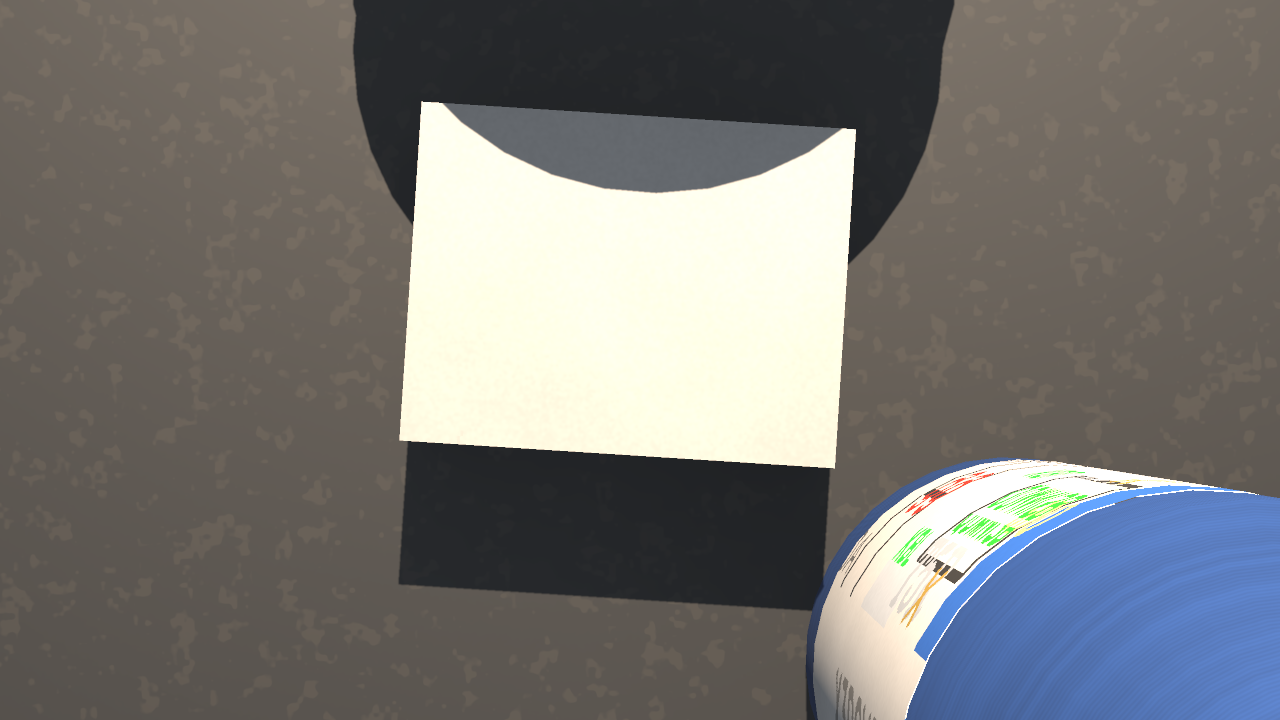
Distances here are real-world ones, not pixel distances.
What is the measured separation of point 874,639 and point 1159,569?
0.069 metres

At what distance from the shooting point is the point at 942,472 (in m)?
0.322

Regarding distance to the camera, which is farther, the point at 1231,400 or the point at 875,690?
the point at 1231,400

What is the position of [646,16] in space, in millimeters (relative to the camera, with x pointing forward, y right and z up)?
(330, 1, 52)

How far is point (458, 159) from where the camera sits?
0.302 meters

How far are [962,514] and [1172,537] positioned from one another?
70 mm

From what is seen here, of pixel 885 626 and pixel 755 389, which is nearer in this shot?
pixel 885 626

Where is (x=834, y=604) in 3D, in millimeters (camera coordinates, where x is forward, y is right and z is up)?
(302, 27, -34)

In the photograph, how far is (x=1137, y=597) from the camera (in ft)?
0.610

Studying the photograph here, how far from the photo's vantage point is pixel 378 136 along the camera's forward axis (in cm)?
33.0

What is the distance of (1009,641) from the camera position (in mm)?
192

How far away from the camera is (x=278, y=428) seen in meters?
0.329

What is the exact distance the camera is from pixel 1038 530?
0.218m

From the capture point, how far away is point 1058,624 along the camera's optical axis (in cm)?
18.9

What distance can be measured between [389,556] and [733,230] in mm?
74

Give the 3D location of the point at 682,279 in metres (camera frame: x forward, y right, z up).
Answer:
(0.301, 0.006, 0.011)

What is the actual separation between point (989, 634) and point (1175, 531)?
0.019 meters

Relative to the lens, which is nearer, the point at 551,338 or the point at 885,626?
the point at 885,626

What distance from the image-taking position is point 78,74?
1.083 ft

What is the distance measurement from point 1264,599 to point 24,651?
208 millimetres

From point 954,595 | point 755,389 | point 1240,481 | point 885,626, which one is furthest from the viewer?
point 1240,481

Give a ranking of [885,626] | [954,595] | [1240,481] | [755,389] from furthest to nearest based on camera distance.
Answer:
[1240,481] > [755,389] > [885,626] > [954,595]

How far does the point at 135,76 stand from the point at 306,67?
2.6 cm
